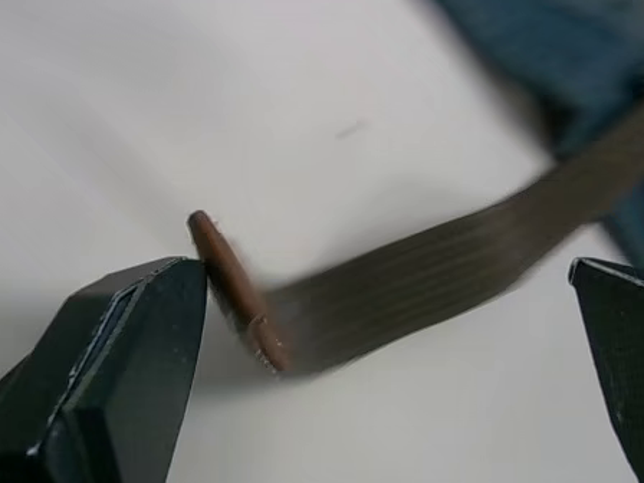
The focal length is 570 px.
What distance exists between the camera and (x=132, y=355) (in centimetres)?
6.7

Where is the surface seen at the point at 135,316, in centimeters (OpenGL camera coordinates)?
(-2.2, -0.9, -7.0)

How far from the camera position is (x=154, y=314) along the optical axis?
7.5cm

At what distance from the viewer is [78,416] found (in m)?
0.06

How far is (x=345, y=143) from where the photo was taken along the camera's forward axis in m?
0.18

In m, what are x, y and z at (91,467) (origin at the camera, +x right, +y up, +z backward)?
(-0.025, -0.024, -0.061)

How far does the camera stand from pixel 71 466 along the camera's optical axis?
58 millimetres

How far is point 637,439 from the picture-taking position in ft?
0.25

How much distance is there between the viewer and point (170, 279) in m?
0.08

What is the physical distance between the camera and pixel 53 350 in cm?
6.4

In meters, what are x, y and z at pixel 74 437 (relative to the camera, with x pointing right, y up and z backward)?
(-0.025, -0.020, -0.059)

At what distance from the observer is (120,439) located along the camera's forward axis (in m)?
0.06
